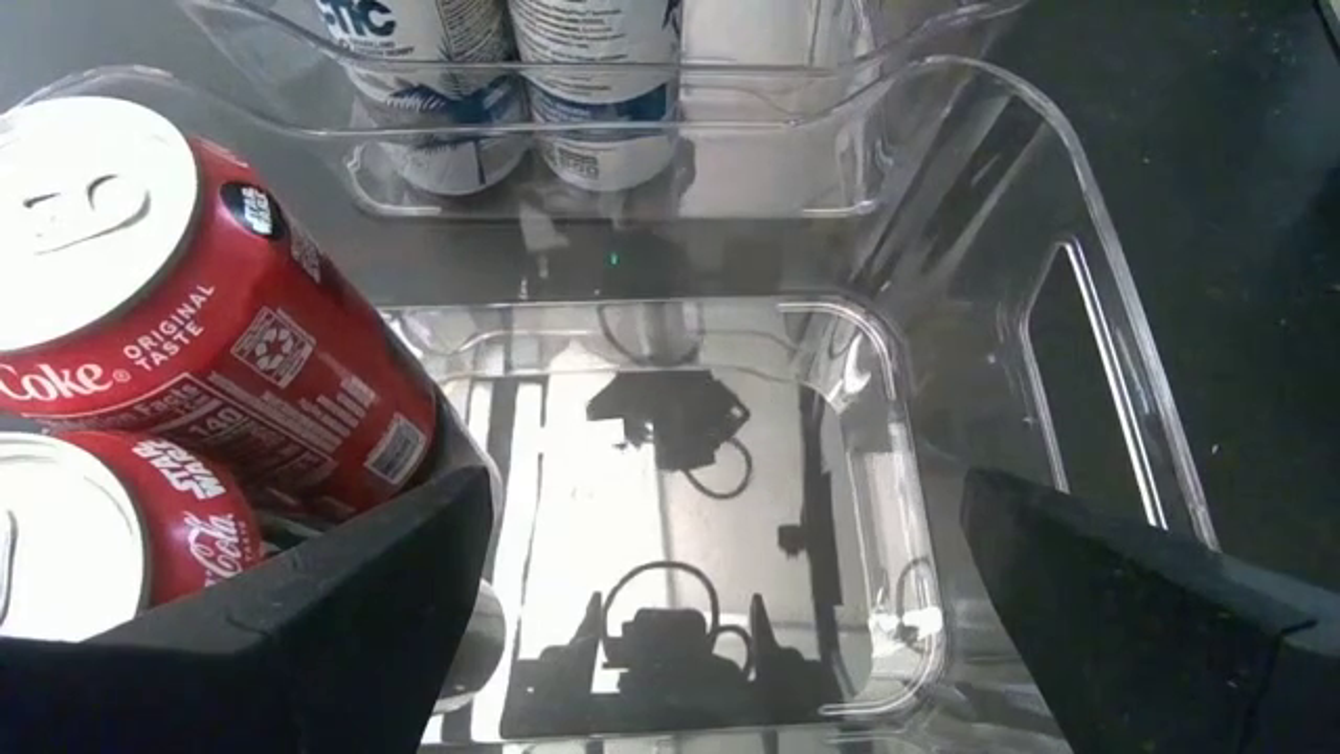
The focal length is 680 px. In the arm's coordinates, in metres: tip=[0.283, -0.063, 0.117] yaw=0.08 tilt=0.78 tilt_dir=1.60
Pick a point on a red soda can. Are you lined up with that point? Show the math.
Red soda can: pixel (128, 524)
Spot straight below the gripper: (690, 598)
Offset right in the image ≈ -0.094 m
Offset up in the image ≈ -0.006 m (as if seen from straight overhead; perspective puts the point's pixel above the landing spot)
Image right, in the arm's axes = (cos(yaw), sin(yaw)) = (cos(0.08), sin(0.08)) = (0.997, 0.080)
Image up, in the arm's axes = (-sin(yaw), cos(yaw)) = (-0.080, 0.997)
Move = offset right × image right + offset up × image up = -0.094 × (0.997, 0.080) + (-0.006) × (-0.080, 0.997) = (-0.093, -0.014) m
Goal = tip + move = (0.283, -0.063) + (-0.093, -0.014) = (0.190, -0.077) m
Distance to move = √((-0.093)² + (-0.014)²) = 0.094 m
Lined up (within 0.02 m)? 0.094 ≥ 0.02, so no
